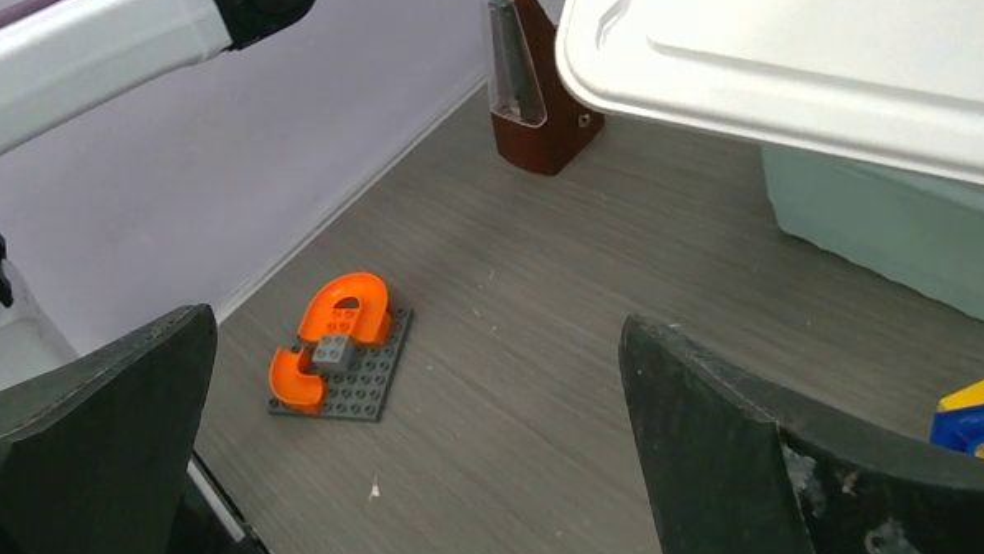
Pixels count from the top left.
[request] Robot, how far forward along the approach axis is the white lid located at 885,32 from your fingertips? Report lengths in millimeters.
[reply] 200
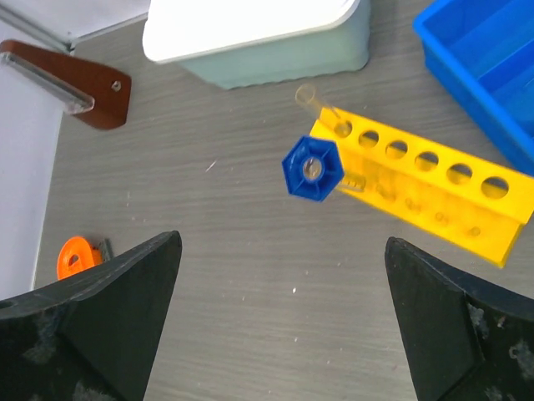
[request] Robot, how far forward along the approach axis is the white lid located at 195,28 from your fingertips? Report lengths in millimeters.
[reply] 361
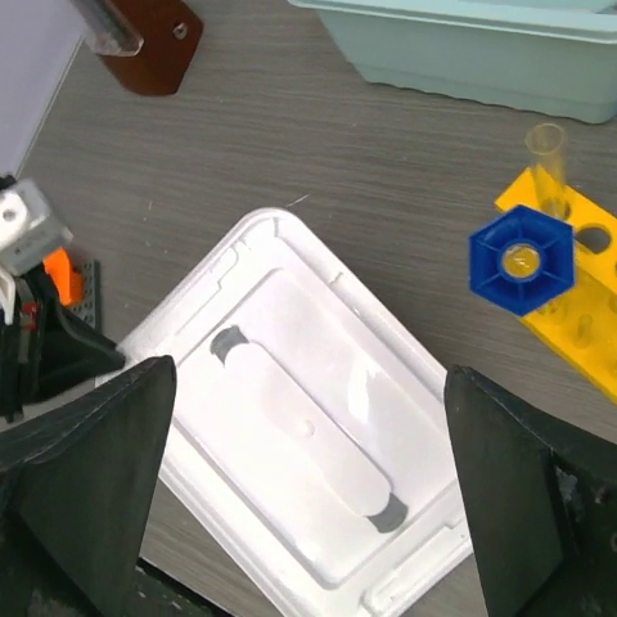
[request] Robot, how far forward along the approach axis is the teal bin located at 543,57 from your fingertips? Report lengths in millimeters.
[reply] 305
